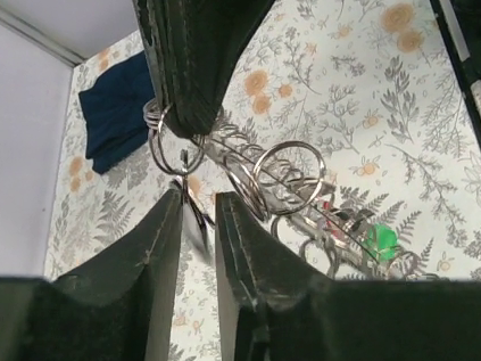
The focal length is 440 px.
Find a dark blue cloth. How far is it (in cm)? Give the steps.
Pixel: (118, 93)
Edges: (113, 66), (123, 159)
Span in the image = √((123 − 113)² + (159 − 66)²) = 94 px
True span ≈ 17.2 cm
Depth = focal length × true span / span in the image = 440 × 17.2 / 94 = 80.5 cm
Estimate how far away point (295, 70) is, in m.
0.606
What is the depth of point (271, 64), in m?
0.636
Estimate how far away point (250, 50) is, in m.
0.671
